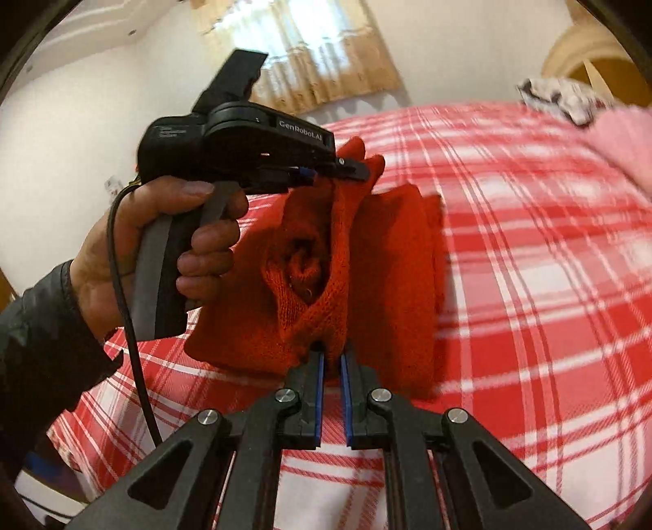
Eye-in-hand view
- 3D dist the surface at x=410, y=91 to the surface at x=420, y=352 (mm): 2144
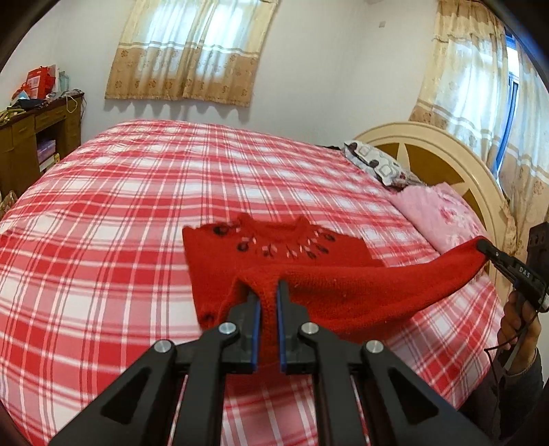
- 3D dist the surface at x=351, y=194 to the surface at x=172, y=347 (mm): 825
